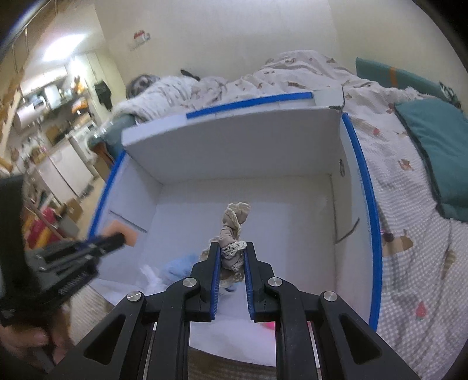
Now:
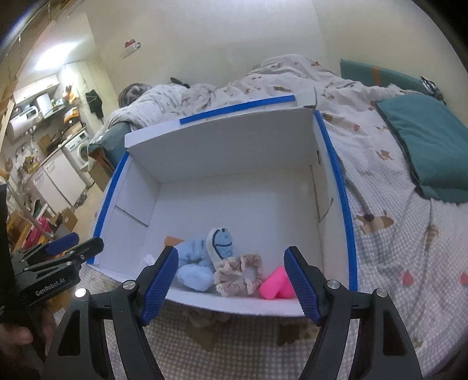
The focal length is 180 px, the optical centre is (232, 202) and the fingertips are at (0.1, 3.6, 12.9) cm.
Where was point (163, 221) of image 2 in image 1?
[164, 228]
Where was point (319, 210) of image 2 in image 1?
[338, 227]
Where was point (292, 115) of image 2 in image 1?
[313, 115]
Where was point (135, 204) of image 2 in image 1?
[132, 208]
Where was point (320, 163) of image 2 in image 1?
[343, 172]
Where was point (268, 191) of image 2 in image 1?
[280, 201]
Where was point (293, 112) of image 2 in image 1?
[314, 112]
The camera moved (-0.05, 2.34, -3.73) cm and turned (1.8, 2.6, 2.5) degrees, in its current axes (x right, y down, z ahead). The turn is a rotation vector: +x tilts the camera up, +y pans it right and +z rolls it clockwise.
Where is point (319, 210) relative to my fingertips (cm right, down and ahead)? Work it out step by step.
In image 1: (338, 227)
Lens distortion: too large to triangulate
Estimated depth: about 24.7 cm
Right of the camera: about 13.1 cm
Down from the camera: about 1.1 cm
Offset = (right, down, depth) - fingertips = (13.1, 1.1, 24.7) - (0.1, 3.6, 12.9) = (13.0, -2.5, 11.8) cm
Is that point where the fingertips would close? no
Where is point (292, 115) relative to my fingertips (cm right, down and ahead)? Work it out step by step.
In image 1: (313, 115)
Lens distortion: too large to triangulate
Estimated depth: about 21.4 cm
Right of the camera: about 8.1 cm
Down from the camera: about -11.9 cm
Offset = (right, down, depth) - fingertips = (8.1, -11.9, 21.4) - (0.1, 3.6, 12.9) = (8.0, -15.5, 8.5) cm
Is that point where the fingertips would close? no
